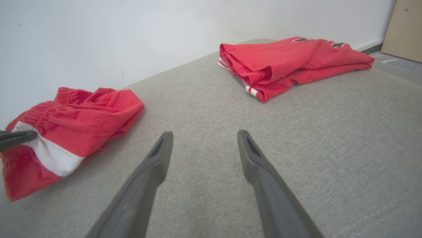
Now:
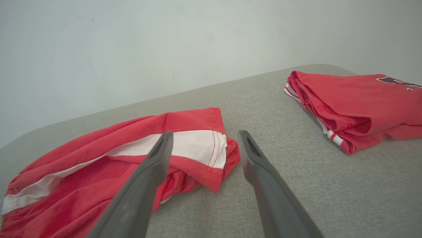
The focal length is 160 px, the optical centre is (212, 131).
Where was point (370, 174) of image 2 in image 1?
[280, 113]
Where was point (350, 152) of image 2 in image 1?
[265, 100]
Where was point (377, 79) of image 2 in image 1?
[292, 40]
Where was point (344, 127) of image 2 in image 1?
[255, 79]
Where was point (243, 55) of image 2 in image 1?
[187, 41]
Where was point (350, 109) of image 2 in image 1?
[262, 65]
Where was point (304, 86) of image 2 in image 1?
[230, 55]
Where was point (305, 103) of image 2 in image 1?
[232, 70]
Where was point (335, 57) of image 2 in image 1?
[272, 33]
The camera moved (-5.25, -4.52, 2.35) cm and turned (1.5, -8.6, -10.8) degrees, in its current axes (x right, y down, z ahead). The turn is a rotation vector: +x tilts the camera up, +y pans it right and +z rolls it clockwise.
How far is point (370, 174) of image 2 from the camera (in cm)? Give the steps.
Match in image 1: (280, 113)
Lens distortion: too large to triangulate
Depth: about 16.7 cm
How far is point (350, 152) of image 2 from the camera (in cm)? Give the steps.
Match in image 1: (265, 100)
Lens distortion: too large to triangulate
Depth: about 18.4 cm
